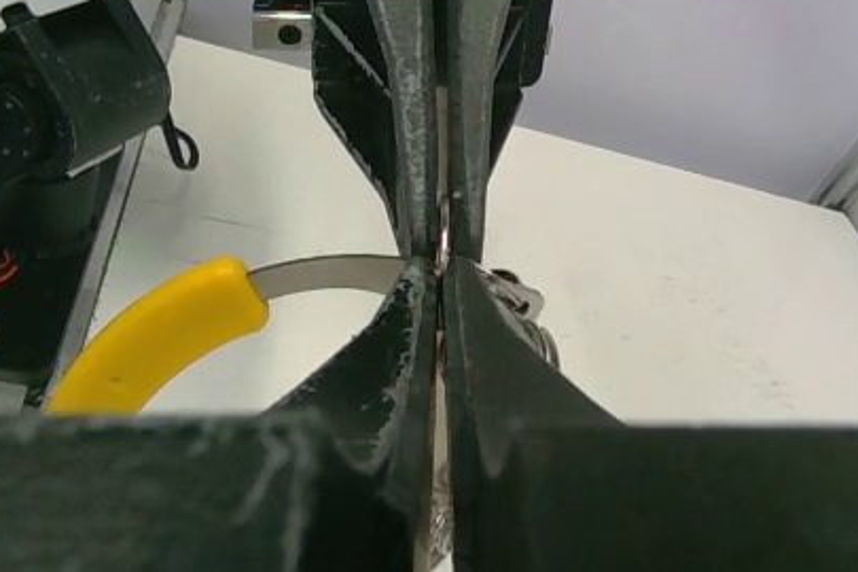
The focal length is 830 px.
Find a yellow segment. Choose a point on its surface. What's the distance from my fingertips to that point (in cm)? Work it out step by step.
Where the fingertips would meet: at (442, 277), depth ≈ 14.9 cm
Yellow segment: at (208, 306), depth ≈ 15.2 cm
Ahead = object depth - fingertip depth = 15.2 - 14.9 = 0.3 cm
Right of the fingertips ≈ -4.3 cm
Down from the fingertips ≈ 0.6 cm
Total distance = sqrt(ahead^2 + right^2 + down^2) = sqrt(0.3^2 + (-4.3)^2 + 0.6^2) = 4.4 cm
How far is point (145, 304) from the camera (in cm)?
15.5
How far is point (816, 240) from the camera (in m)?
0.81
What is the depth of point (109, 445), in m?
0.03
